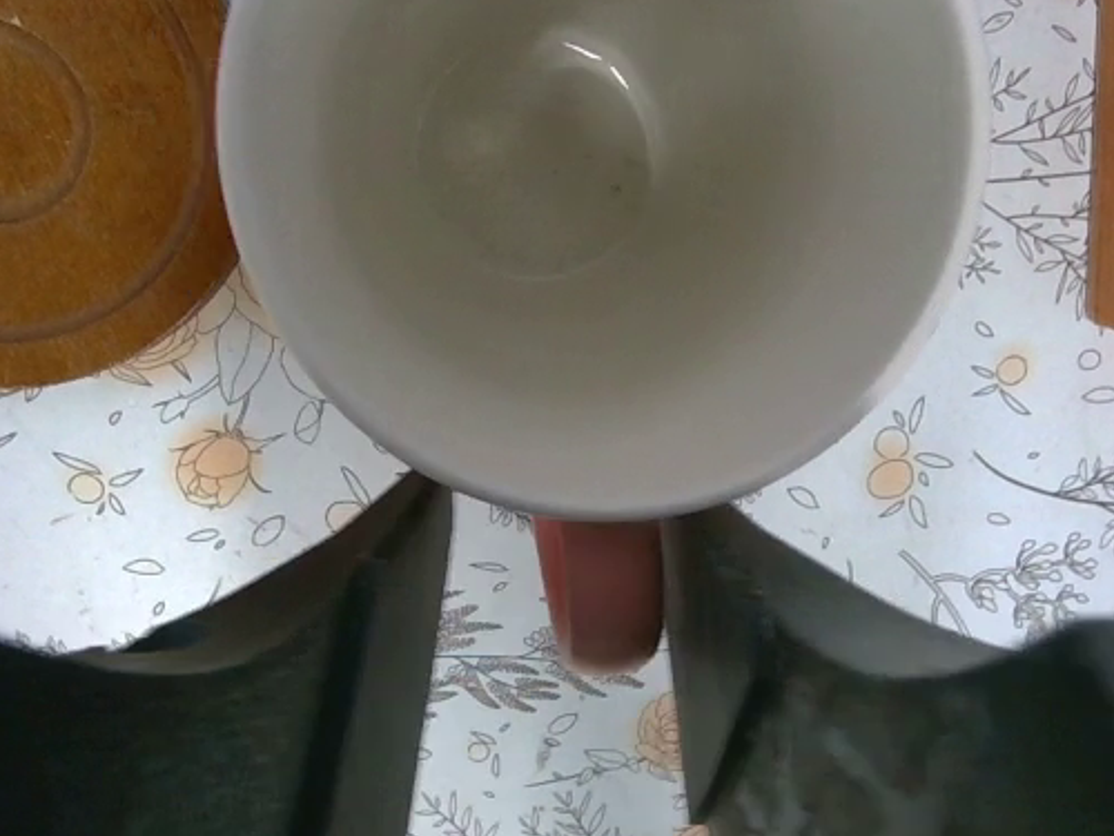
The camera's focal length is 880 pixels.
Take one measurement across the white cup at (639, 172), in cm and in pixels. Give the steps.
Actual span ≈ 7.7 cm
Opposite edges: (223, 172), (981, 172)
Span in pixels = 981 - 223 = 758 px
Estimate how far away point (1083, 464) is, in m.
0.237
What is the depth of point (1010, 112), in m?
0.212
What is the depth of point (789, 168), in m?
0.110
